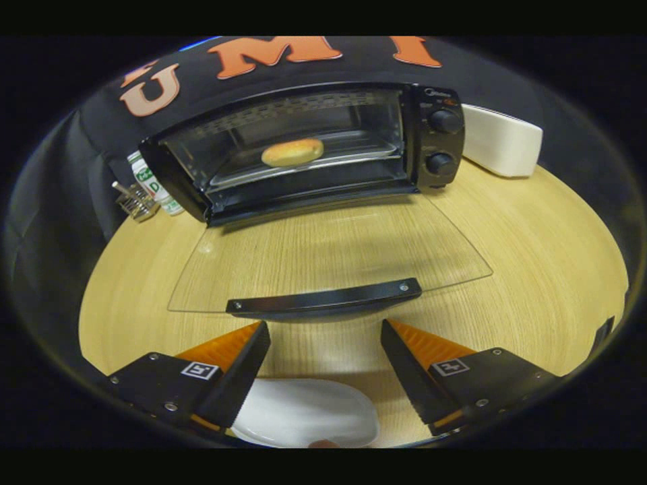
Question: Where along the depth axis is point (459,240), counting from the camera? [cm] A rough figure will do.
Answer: About 21 centimetres from the camera.

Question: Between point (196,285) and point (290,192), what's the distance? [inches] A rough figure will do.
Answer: About 7 inches.

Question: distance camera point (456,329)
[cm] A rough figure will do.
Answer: About 16 centimetres from the camera.

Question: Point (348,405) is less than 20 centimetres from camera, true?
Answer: yes

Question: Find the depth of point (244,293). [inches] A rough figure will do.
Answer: 9 inches.

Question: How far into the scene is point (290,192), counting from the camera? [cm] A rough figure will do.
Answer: Somewhere near 28 centimetres.

